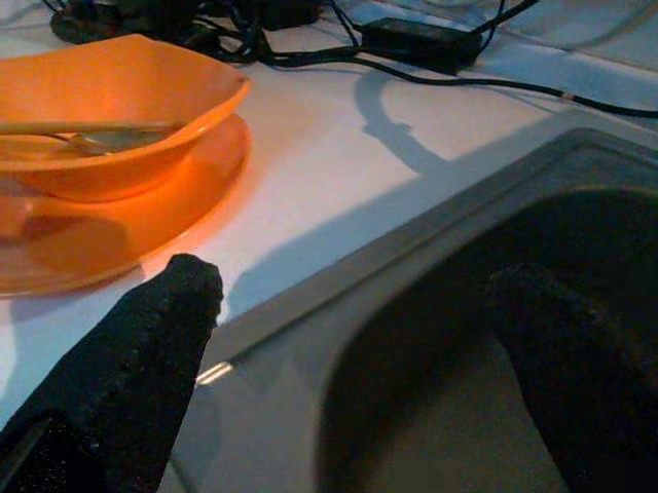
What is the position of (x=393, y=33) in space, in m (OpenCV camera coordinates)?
(0.073, -0.234, 0.462)

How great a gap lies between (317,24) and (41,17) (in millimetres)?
381

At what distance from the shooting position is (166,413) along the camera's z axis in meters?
0.070

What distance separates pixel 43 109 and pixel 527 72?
0.429 meters

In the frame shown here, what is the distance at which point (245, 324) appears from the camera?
0.201 metres

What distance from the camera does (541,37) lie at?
40.3 cm

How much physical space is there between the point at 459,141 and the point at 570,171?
0.283 ft

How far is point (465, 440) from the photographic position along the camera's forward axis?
0.330 m

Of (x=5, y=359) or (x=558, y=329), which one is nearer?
(x=558, y=329)

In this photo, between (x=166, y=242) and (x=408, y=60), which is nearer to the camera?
(x=166, y=242)

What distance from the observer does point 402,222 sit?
0.868 feet

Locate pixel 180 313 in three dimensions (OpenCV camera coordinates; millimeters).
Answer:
(-28, 14, 77)

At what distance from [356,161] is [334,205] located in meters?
0.059

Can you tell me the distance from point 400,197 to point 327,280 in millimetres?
94

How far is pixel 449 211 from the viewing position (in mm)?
273

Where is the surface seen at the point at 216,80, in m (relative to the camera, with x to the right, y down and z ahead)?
(-0.077, -0.111, 0.284)

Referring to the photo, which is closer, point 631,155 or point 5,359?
point 5,359

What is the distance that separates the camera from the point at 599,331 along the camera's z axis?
69 millimetres

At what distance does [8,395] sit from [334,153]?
0.246 metres

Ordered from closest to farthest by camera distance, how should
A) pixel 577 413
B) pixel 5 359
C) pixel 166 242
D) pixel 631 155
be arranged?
1. pixel 577 413
2. pixel 5 359
3. pixel 166 242
4. pixel 631 155

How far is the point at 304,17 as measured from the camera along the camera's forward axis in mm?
566

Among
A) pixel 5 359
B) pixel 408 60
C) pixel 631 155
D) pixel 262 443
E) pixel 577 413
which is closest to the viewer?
pixel 577 413

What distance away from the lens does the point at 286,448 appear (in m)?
0.159
